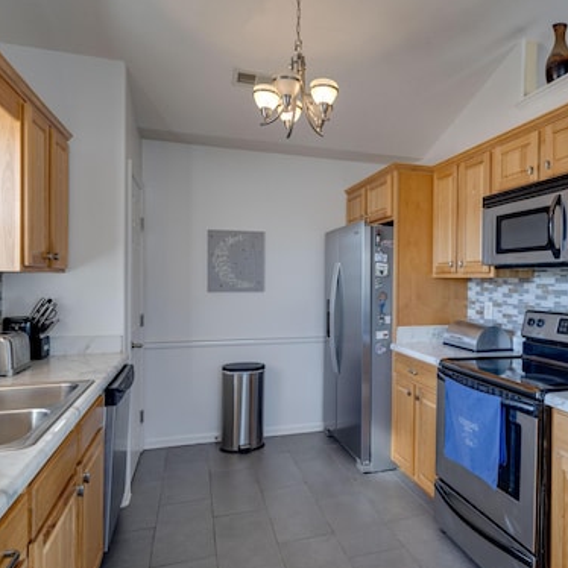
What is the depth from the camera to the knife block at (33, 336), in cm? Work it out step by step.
Edges: (6, 317), (46, 357)
Physical span across the view ≈ 30.5 cm
Span in the image = √((46 − 6)² + (357 − 317)²) = 57 px
Focal length ≈ 450 px
Distance from the camera = focal length × physical span ÷ span in the image = 450 × 30.5 ÷ 57 = 240.8 cm
